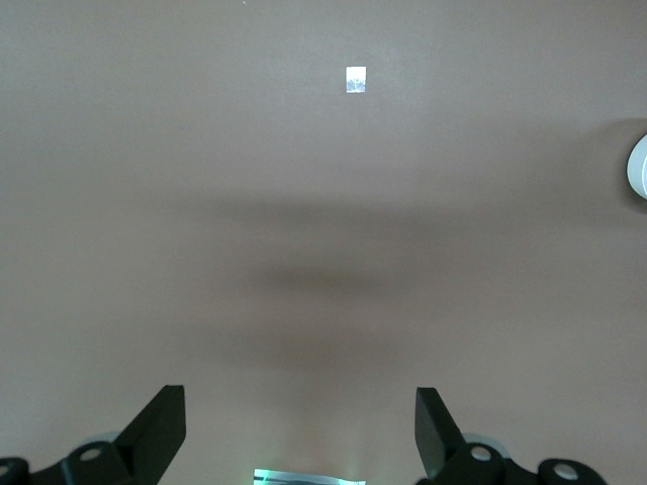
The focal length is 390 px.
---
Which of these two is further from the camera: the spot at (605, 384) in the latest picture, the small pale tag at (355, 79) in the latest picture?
spot at (605, 384) in the latest picture

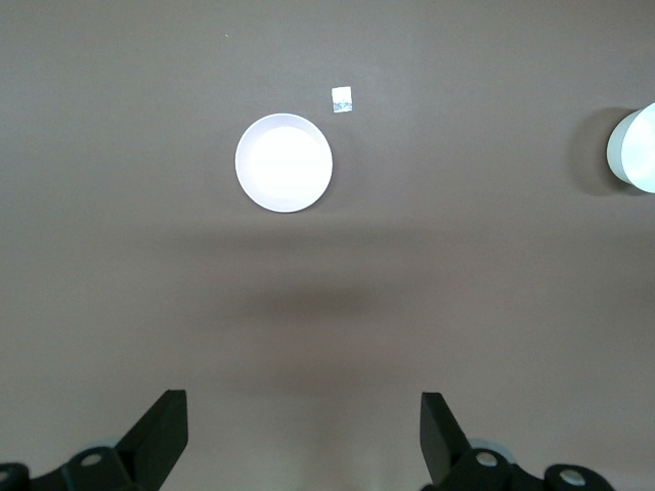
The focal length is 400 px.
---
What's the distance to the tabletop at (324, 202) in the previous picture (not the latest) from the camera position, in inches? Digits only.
21.2

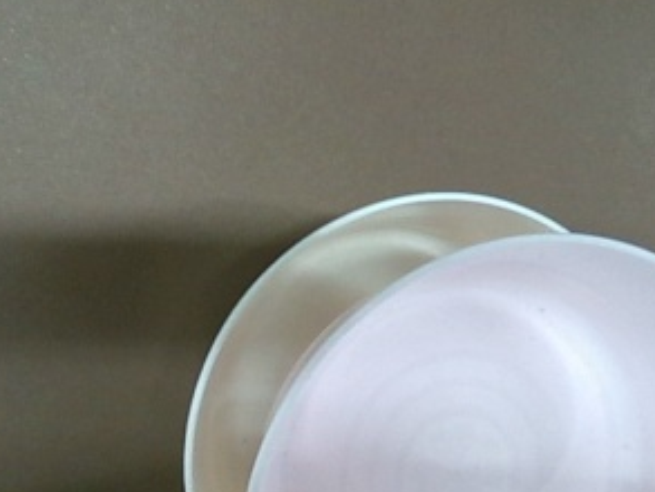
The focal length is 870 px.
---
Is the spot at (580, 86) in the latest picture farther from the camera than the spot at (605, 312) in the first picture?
No.

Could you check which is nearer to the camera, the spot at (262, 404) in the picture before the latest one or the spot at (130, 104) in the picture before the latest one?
spot at (130, 104) in the picture before the latest one

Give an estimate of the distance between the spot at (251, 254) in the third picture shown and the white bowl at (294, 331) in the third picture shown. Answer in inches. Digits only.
0.9

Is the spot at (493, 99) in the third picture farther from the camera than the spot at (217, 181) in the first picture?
No.

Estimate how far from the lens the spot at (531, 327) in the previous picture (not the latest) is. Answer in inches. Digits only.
23.6

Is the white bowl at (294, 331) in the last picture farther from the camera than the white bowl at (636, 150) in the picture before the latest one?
No.

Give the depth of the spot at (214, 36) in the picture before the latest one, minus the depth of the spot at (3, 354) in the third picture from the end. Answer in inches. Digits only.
-5.7

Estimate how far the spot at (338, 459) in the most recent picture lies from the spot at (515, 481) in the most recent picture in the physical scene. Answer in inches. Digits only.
1.7

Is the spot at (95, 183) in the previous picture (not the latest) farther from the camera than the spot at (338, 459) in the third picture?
Yes.

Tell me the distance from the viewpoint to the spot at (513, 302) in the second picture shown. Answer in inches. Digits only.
23.2

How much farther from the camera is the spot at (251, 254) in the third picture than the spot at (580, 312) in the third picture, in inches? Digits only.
1.4

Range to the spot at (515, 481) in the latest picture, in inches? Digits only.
8.1

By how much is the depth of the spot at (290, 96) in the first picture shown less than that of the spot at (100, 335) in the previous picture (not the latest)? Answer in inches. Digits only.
3.6

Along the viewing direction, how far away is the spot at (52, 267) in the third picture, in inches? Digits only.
8.3

